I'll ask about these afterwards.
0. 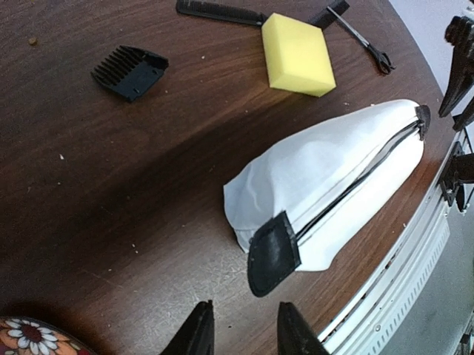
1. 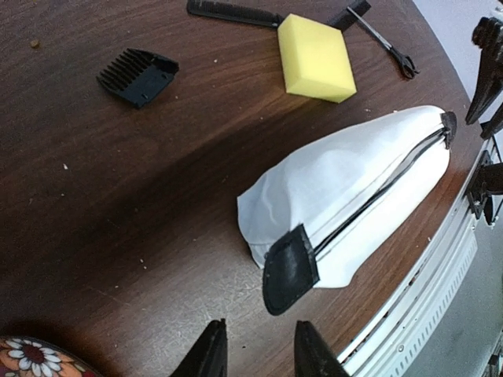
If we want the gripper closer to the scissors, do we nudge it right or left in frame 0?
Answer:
right
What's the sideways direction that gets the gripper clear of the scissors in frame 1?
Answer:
left
